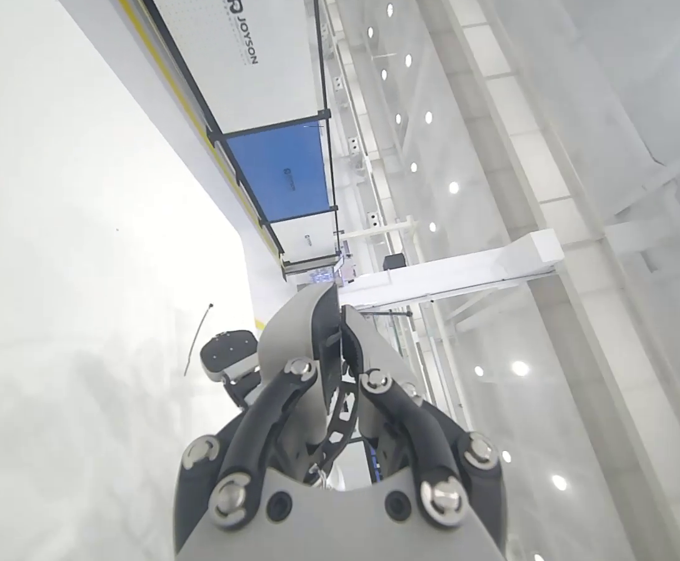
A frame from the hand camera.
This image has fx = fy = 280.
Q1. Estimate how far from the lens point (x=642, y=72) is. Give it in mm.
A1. 2202 mm.

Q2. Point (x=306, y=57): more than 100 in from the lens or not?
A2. no

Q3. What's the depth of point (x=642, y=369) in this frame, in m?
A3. Estimated at 2.280 m.

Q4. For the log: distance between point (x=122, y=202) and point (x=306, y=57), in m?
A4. Close to 1.594 m.

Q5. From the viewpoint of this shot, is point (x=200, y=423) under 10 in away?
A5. no

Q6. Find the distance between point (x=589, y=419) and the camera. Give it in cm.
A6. 267.1 cm.

